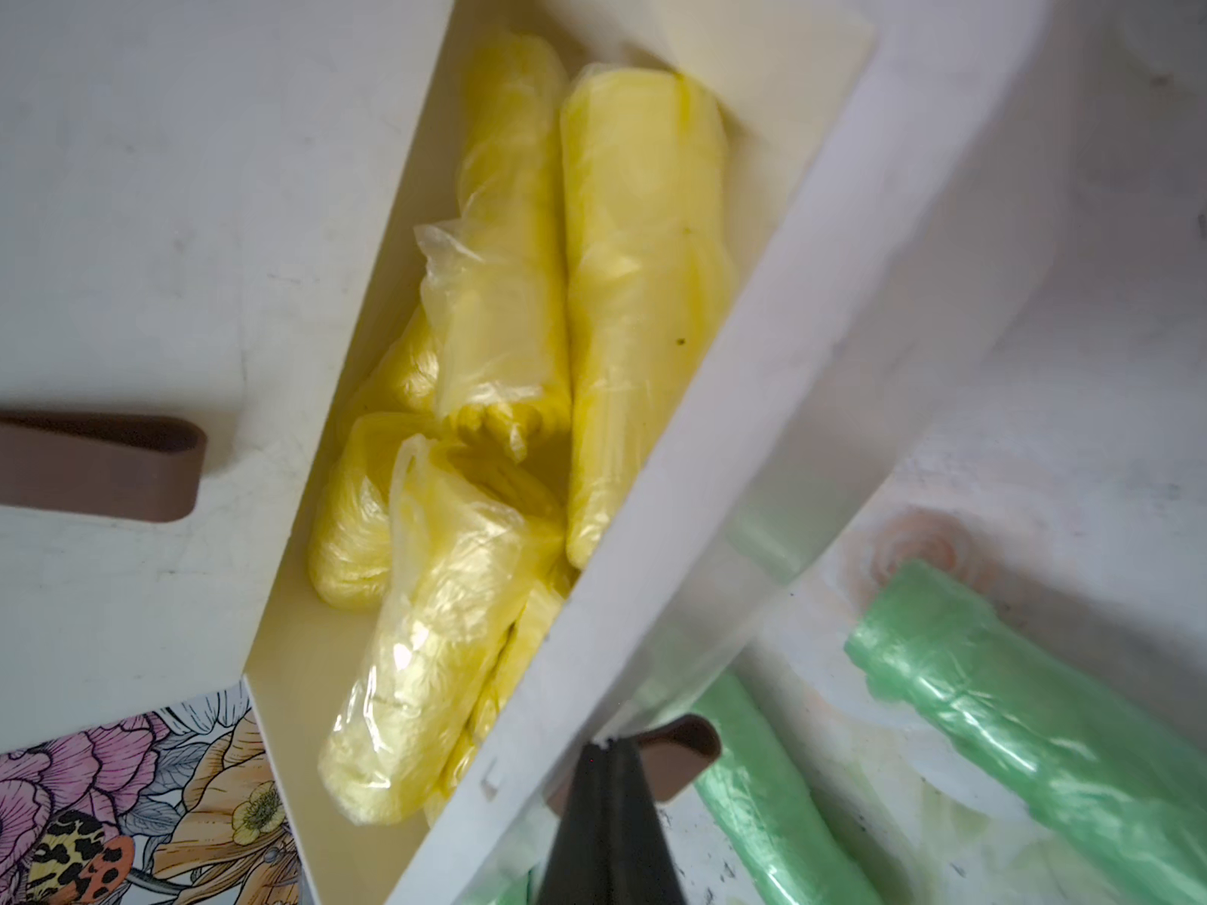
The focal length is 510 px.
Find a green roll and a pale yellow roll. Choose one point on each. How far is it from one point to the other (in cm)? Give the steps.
Green roll: at (1174, 827), depth ≈ 11.9 cm
Pale yellow roll: at (475, 513), depth ≈ 11.9 cm
Offset in the image plane ≈ 17.9 cm
Depth offset = 11.9 - 11.9 = 0.0 cm
Distance = √(offset in the image plane² + depth offset²) = √(17.9² + 0.0²) = 17.9 cm
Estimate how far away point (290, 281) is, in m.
0.107
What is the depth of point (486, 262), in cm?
12.6
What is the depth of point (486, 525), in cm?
11.8
